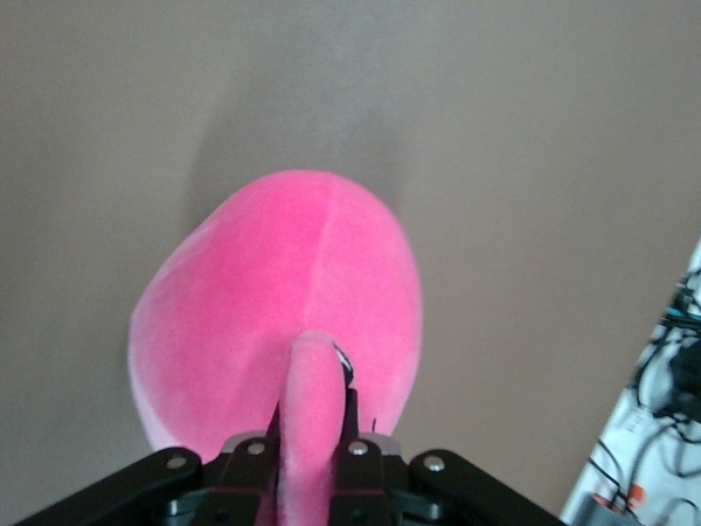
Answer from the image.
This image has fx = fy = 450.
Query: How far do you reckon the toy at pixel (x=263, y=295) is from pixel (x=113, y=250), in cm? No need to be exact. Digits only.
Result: 20
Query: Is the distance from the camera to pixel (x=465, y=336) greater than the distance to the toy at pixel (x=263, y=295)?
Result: Yep.
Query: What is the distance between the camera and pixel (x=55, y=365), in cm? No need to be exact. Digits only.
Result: 34
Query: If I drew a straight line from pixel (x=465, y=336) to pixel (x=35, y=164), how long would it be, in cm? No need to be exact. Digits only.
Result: 36
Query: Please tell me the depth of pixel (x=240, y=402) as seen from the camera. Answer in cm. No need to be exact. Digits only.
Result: 17
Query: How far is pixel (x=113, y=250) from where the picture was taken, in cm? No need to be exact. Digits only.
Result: 33
